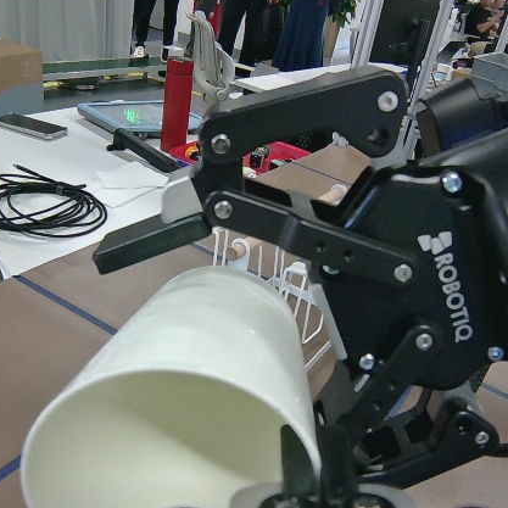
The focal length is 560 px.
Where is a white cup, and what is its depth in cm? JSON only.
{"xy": [172, 417], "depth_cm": 18.3}
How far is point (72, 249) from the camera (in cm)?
93.7
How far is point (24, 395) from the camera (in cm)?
55.2
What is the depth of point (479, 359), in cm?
18.8
